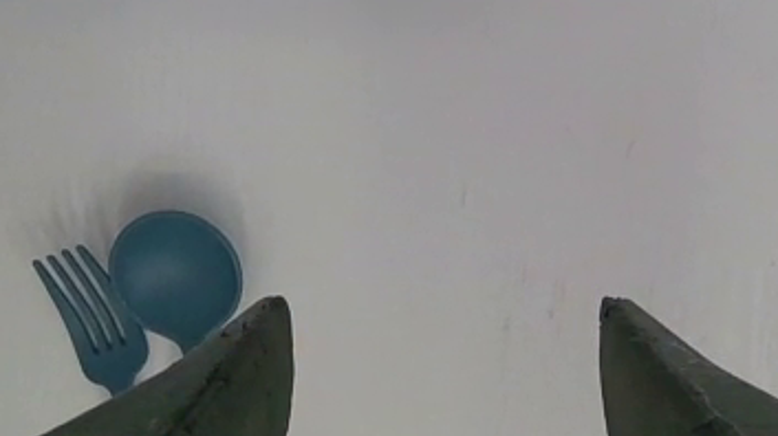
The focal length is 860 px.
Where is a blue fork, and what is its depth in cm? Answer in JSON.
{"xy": [109, 340], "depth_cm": 28.2}
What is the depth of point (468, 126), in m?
0.287
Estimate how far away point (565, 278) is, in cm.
28.9
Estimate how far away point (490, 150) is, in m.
0.288
